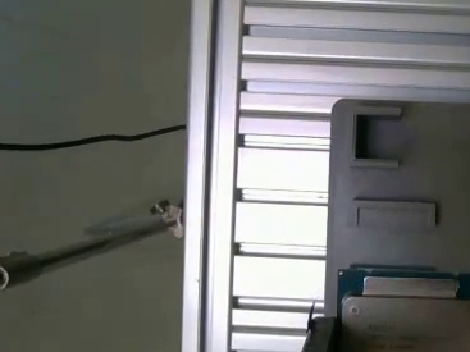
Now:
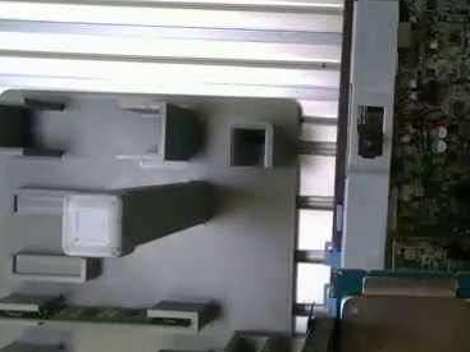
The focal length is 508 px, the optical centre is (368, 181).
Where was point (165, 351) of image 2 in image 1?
out of view
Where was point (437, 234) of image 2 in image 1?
out of view
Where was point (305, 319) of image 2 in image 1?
out of view
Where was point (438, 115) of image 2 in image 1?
out of view
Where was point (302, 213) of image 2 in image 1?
out of view
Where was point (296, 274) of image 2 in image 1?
out of view
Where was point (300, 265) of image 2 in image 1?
out of view
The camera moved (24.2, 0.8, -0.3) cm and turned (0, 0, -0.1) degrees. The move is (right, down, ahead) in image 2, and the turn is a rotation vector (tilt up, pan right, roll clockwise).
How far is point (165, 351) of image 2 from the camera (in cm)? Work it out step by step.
Match in image 1: out of view, so can't triangulate
Depth: about 36.2 cm
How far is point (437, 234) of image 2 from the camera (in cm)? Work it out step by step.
Match in image 1: out of view, so can't triangulate
Depth: about 34.6 cm
